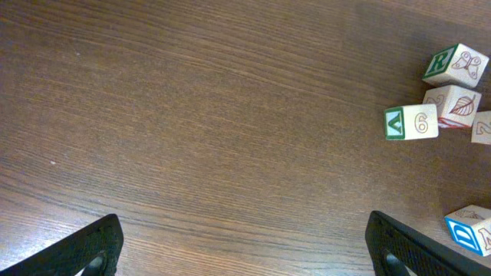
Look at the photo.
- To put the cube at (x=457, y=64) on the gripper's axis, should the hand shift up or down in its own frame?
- In the tool frame, the vertical direction toward the cube at (x=457, y=64) is up.
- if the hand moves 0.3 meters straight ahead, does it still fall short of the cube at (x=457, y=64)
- No
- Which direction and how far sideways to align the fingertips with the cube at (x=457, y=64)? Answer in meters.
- 0.189 meters to the right to line up with the cube at (x=457, y=64).
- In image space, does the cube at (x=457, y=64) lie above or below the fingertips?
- In the image, the cube at (x=457, y=64) is above the fingertips.
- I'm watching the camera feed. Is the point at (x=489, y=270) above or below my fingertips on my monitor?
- In the image, the point at (x=489, y=270) is below the fingertips.
